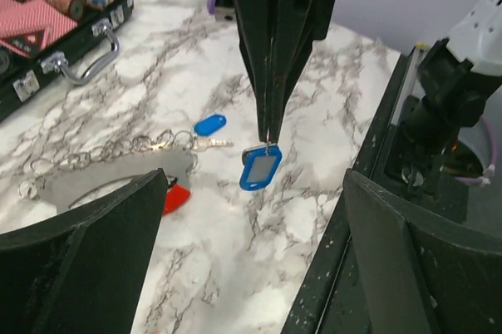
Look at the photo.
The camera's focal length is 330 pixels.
in the photo, does the light-blue-tagged key at (263, 159) have to go down or up to get to the black tag at (28, 42)?
Up.

Moving the blue tag at (217, 121) so it sits at the light-blue-tagged key at (263, 159): farther from the camera, or closer to the camera?
Closer.

quick one: does the blue tag at (217, 121) move right or left to get to the black tag at (28, 42)?
Left.

